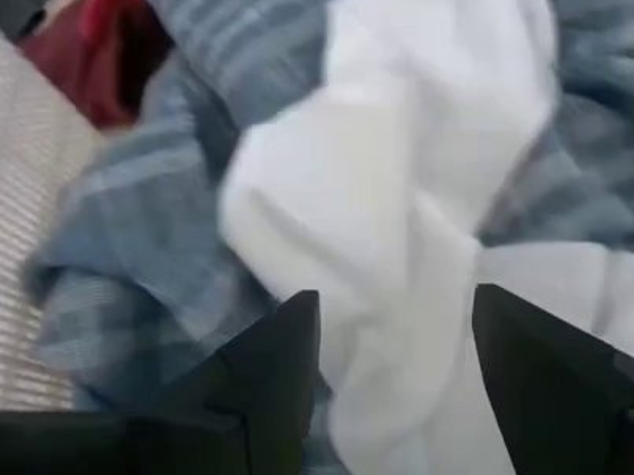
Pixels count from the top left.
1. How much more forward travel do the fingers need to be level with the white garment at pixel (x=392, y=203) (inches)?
1.0 in
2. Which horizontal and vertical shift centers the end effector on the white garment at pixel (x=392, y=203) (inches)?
Left 0.0 in; up 0.6 in
